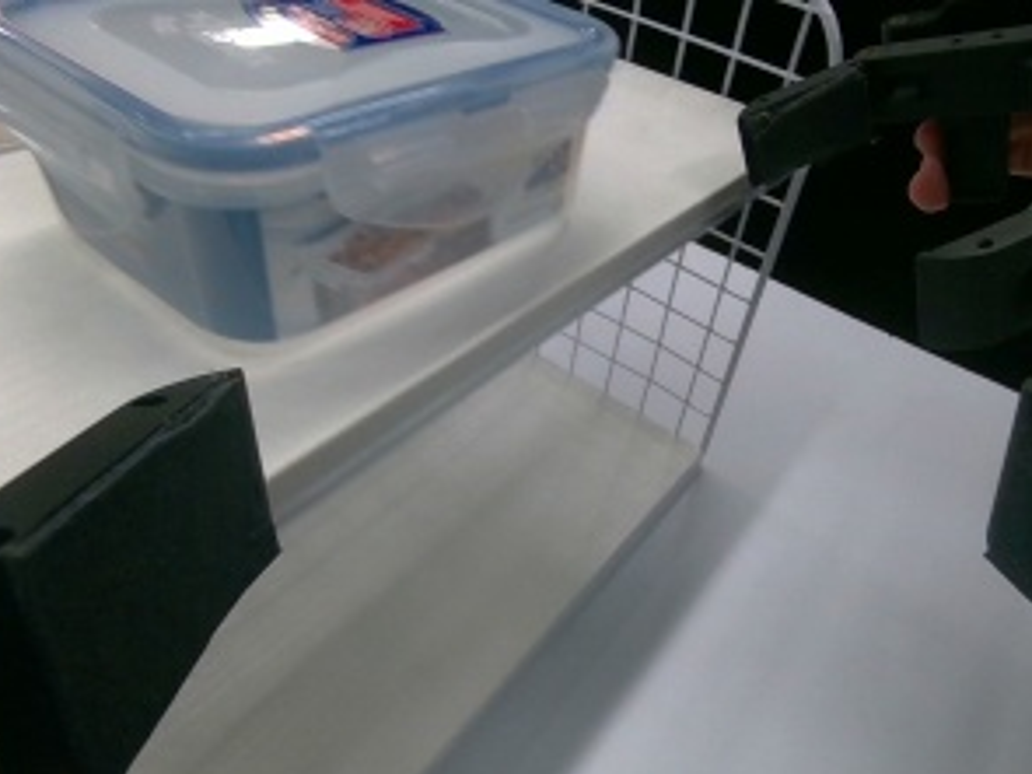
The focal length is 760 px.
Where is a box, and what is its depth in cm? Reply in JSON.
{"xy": [295, 148], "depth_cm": 13.2}
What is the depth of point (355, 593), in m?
0.33
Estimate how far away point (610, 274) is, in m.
0.21
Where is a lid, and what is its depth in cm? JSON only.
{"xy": [239, 78], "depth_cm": 14.5}
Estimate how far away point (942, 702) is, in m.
0.35
